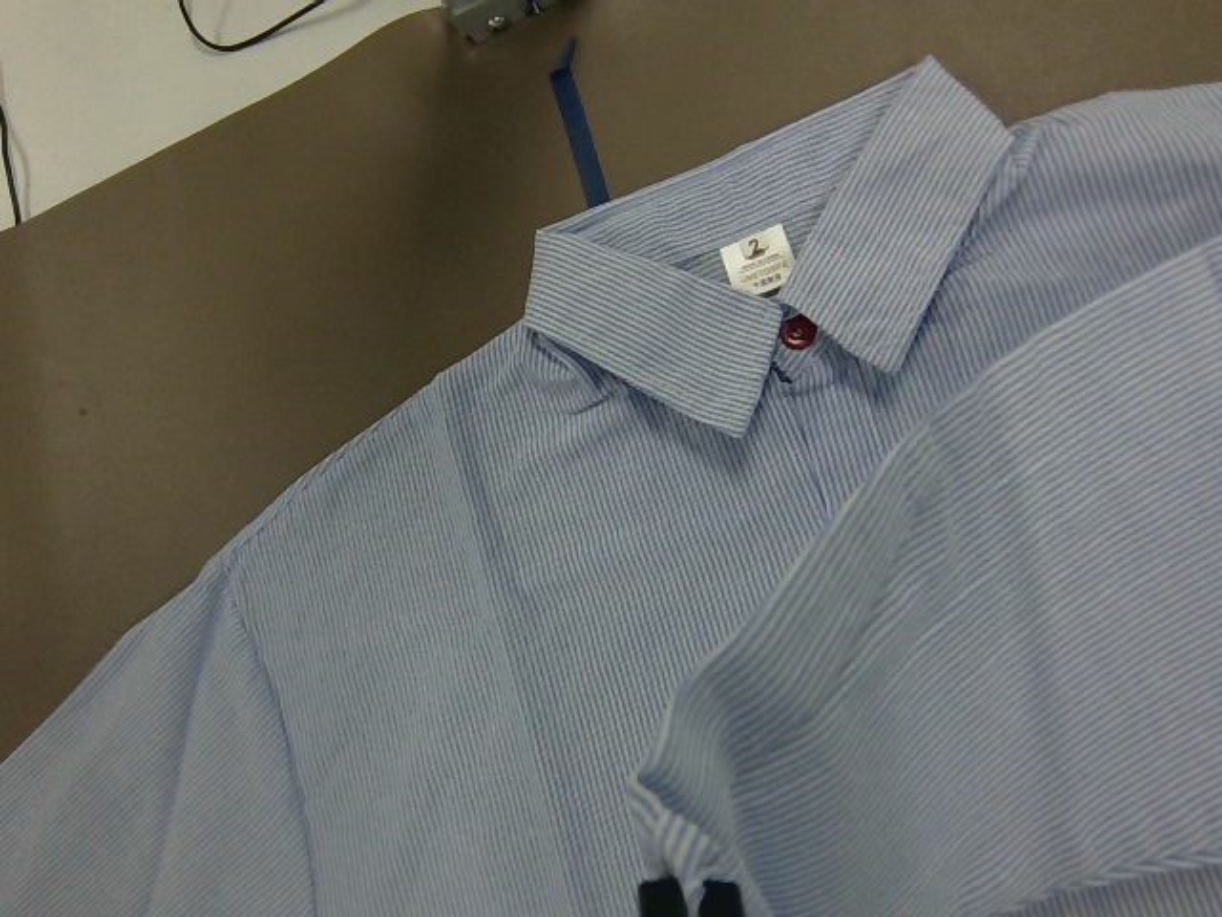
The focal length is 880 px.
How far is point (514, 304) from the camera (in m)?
0.38
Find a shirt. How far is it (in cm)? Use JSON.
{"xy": [392, 711], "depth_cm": 36.3}
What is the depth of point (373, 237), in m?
0.40
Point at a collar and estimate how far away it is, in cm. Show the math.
Pixel: (892, 167)
Edges: (586, 358), (989, 179)
Apparent span = √((989 - 586)² + (358 - 179)²) = 441 px
Actual span ≈ 15.9 cm
Depth = focal length · actual span / apparent span = 880 · 15.9 / 441 = 31.7 cm
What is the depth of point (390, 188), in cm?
40.2
